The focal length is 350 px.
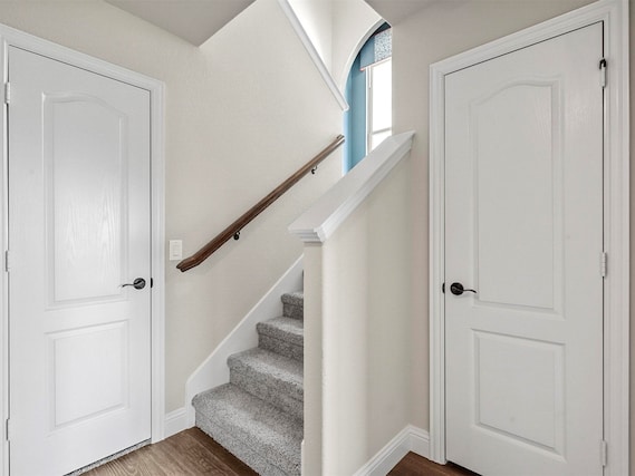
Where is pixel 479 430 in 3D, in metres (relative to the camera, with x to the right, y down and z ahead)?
(0.78, 0.93, 1.71)

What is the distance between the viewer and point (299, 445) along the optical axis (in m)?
1.61

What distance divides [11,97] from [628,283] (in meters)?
2.64

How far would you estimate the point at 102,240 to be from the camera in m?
1.75

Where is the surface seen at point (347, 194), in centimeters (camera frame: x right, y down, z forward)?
(12, -18, 143)

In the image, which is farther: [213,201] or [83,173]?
[213,201]

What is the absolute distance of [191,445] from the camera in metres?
1.91

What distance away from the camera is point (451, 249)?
179 centimetres

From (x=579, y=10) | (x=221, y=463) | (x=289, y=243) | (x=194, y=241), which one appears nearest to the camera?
(x=579, y=10)

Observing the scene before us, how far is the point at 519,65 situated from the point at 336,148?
181cm

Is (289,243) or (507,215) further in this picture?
(289,243)

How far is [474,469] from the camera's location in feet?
5.65

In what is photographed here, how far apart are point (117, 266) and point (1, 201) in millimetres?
571

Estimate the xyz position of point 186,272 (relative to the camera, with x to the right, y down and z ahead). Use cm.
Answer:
(-81, 21, 210)

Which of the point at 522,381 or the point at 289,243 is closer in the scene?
the point at 522,381

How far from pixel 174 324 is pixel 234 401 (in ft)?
1.92

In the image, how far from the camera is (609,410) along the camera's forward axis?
4.60 feet

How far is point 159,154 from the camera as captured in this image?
1951mm

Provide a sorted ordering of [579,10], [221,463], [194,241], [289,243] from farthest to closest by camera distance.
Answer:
[289,243] → [194,241] → [221,463] → [579,10]

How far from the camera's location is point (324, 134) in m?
3.18

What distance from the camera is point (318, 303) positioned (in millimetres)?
1372

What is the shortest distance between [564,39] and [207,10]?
1733 millimetres

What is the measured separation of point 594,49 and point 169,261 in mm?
2243
